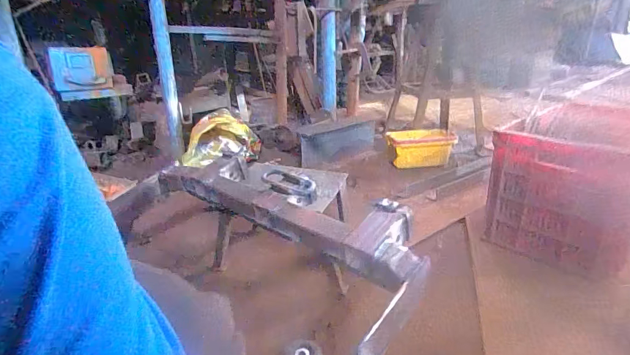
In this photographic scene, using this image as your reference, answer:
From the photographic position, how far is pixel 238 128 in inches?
68.34

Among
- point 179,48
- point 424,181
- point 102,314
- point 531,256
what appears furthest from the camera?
point 179,48

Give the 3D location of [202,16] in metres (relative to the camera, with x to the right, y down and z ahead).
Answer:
(-0.638, -0.913, 2.080)

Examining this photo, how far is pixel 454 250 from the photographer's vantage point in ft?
3.54

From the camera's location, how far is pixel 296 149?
2.02 meters

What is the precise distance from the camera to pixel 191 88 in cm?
226.9

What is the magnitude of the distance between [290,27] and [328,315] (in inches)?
61.34

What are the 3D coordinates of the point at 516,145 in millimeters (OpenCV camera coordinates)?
(545, -87, 988)

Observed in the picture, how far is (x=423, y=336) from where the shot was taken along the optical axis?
800 millimetres

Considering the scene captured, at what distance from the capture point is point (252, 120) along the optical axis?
7.592 ft

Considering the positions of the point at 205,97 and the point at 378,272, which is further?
the point at 205,97

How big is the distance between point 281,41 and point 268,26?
10.2cm

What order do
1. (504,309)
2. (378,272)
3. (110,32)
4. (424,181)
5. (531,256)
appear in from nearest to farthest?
(378,272) → (504,309) → (531,256) → (424,181) → (110,32)

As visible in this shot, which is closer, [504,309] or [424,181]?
[504,309]

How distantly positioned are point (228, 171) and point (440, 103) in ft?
6.66

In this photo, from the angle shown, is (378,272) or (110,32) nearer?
(378,272)

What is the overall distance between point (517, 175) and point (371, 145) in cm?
88.3

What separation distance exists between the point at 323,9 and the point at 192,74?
2.999 feet

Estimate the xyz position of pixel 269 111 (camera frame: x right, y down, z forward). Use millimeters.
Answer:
(-284, -414, 2279)

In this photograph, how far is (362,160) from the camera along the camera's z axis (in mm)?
1887

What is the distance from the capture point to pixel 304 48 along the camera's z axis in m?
2.02

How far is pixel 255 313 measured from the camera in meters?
0.90

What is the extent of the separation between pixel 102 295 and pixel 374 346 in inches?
14.68
